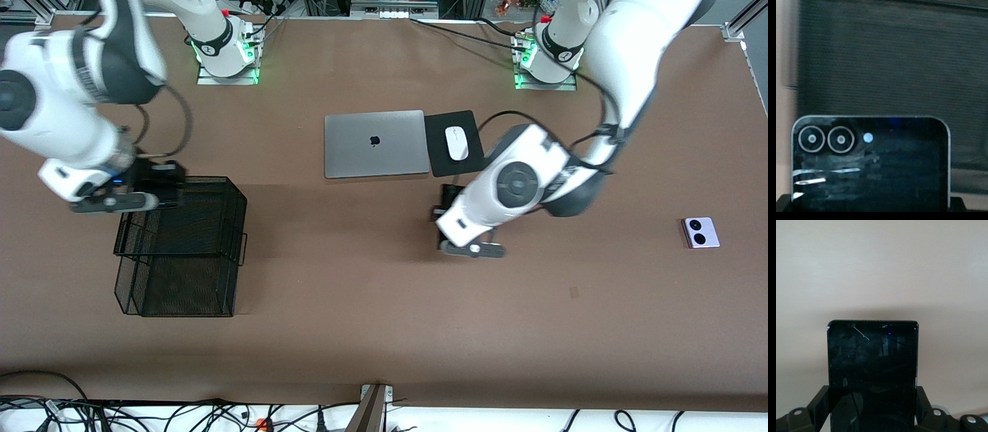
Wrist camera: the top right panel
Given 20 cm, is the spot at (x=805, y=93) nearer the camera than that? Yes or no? no
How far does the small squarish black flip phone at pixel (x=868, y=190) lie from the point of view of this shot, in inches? 5.7 in
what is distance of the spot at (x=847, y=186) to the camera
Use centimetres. 14.6 cm
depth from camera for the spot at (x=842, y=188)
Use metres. 0.146 m
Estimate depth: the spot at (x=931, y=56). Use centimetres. 41.6 cm
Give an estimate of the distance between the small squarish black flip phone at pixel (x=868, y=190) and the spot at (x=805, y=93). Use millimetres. 190 mm
